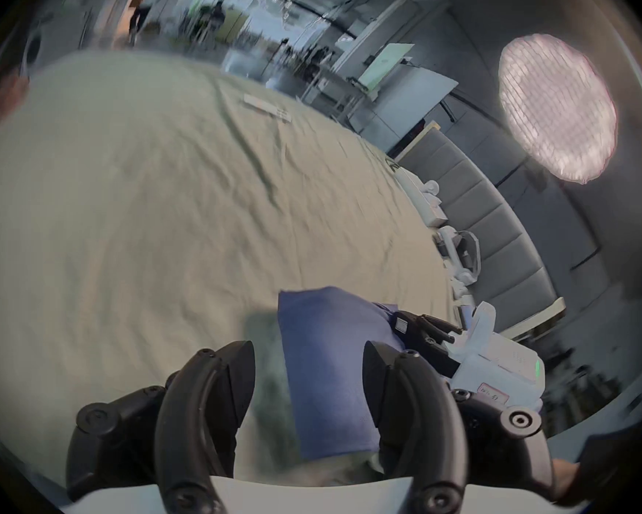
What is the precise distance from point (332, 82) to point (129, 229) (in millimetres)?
3417

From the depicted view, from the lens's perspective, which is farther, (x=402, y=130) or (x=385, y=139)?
(x=385, y=139)

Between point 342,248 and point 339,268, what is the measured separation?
42 mm

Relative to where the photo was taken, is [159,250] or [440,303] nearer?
[159,250]

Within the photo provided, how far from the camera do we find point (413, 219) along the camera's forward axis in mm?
680

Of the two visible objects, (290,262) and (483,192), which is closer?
(290,262)

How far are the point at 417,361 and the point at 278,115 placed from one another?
2.063ft

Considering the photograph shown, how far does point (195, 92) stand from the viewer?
1.083 ft

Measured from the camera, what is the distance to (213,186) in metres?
0.23

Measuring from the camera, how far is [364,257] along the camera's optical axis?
35.6cm

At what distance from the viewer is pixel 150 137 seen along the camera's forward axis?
0.646ft

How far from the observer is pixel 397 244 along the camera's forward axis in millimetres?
484

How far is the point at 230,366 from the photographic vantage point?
0.08m

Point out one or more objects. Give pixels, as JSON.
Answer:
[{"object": "blue shirt", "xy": [325, 370]}]

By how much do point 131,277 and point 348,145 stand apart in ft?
2.61

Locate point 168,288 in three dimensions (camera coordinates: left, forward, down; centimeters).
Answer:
(12.6, 14.1, 2.7)

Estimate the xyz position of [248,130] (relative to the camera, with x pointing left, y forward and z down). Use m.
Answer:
(0.147, 0.356, -0.259)

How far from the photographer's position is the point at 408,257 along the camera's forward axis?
0.48 m
